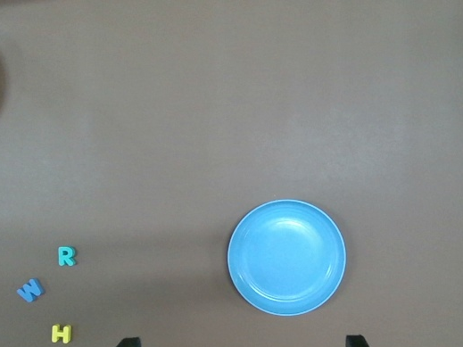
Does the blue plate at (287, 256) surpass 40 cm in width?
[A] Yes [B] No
B
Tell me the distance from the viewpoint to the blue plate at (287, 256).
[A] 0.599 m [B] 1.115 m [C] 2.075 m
A
